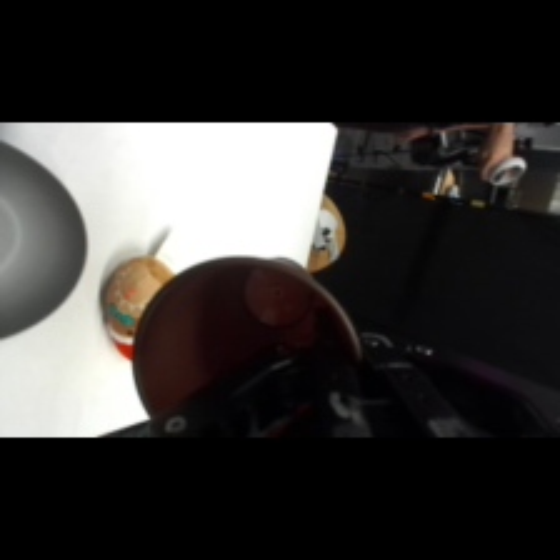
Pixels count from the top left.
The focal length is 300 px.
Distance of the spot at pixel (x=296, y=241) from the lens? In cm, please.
68.4

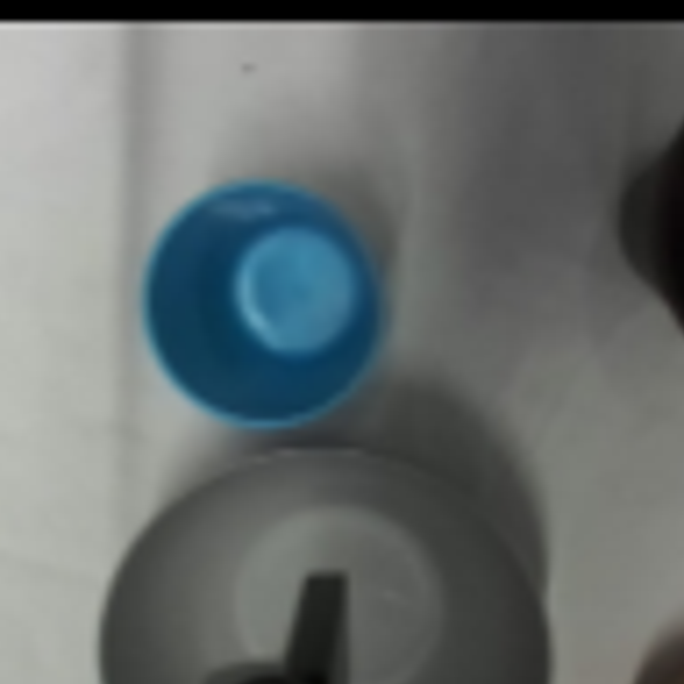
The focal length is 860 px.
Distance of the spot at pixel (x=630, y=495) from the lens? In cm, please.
36.1

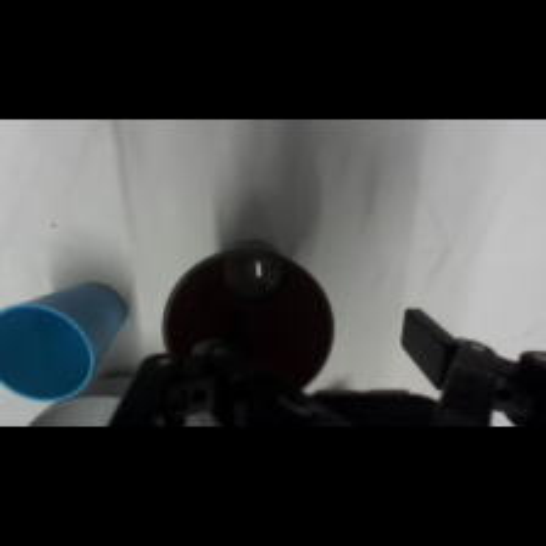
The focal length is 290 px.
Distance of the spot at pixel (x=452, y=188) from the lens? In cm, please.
26.6

